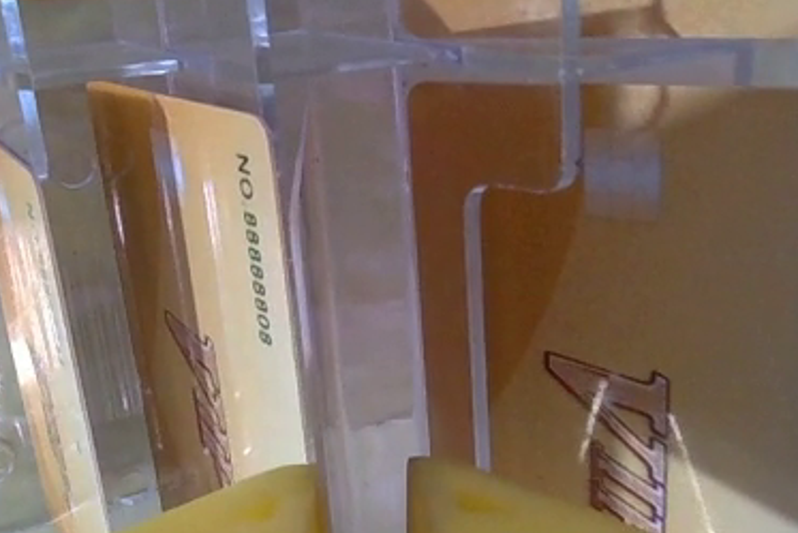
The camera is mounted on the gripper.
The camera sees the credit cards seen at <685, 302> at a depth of 9.1 centimeters.
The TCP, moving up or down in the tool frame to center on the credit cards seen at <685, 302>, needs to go 2.1 centimeters up.
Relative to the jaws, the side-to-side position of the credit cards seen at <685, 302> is 3.5 centimeters right.
